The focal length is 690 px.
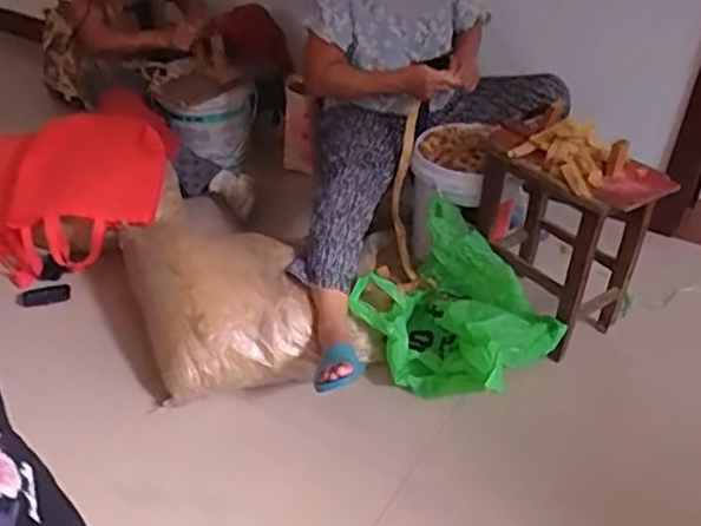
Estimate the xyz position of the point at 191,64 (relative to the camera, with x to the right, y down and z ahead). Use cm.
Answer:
(-50.8, -63.6, 221.8)

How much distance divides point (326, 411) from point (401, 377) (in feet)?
0.61

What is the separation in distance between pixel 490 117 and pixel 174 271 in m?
0.88

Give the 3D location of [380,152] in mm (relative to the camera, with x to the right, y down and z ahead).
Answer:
(76, -280, 1759)

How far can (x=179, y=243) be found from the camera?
5.237 ft

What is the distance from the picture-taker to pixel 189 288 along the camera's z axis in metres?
1.48

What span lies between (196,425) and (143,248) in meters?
0.42

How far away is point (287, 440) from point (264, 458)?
5.7 centimetres

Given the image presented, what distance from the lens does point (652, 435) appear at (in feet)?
6.37

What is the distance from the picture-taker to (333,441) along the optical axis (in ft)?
4.58

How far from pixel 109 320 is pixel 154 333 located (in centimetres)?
23.6

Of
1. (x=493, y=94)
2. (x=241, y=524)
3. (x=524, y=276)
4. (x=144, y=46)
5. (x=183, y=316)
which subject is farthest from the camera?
(x=144, y=46)

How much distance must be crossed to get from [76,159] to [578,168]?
4.195ft

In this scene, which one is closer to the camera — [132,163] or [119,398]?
[119,398]

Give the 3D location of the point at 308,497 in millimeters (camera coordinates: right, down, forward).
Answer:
(-80, 445, 1317)

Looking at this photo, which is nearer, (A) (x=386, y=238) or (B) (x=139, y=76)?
(A) (x=386, y=238)

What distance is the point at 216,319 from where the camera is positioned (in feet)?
4.76

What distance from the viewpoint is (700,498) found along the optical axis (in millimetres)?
1875

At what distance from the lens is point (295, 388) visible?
1472 mm

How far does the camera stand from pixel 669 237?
6.610 ft

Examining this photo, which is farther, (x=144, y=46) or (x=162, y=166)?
(x=144, y=46)

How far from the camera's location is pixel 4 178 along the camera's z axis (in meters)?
1.81

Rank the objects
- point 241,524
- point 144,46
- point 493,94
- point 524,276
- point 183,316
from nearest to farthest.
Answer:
1. point 241,524
2. point 183,316
3. point 524,276
4. point 493,94
5. point 144,46
